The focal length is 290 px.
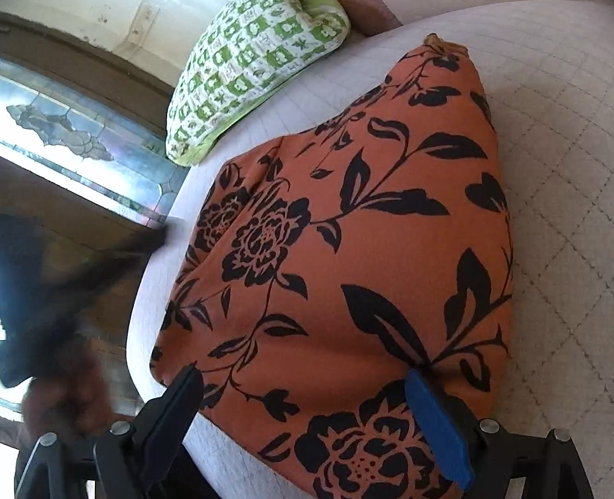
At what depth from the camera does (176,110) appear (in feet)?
1.67

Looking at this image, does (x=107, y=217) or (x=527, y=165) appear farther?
(x=107, y=217)

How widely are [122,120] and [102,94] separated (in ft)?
0.55

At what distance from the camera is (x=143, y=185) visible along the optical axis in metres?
1.01

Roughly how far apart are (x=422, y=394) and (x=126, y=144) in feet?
4.08

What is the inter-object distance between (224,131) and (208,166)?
0.358 feet

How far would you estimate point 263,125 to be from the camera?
42.9 centimetres

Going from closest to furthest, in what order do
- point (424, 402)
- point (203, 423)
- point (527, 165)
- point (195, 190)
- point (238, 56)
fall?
point (424, 402)
point (527, 165)
point (203, 423)
point (238, 56)
point (195, 190)

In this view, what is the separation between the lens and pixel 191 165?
63.2 cm

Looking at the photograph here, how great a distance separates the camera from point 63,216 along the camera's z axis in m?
0.76

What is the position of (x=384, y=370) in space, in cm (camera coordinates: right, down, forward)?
(3.1, 4.8, 10.4)

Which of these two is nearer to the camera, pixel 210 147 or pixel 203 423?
pixel 203 423

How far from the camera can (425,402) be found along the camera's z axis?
8.2cm

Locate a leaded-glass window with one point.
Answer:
(41, 123)

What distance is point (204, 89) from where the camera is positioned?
45.5 centimetres

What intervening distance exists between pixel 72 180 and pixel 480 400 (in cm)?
124.9

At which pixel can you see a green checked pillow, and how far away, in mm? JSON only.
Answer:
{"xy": [250, 54], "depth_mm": 388}

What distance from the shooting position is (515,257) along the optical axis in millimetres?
114

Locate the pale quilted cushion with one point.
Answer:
(574,193)

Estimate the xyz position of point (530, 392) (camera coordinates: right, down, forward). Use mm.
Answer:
(98, 57, 83)
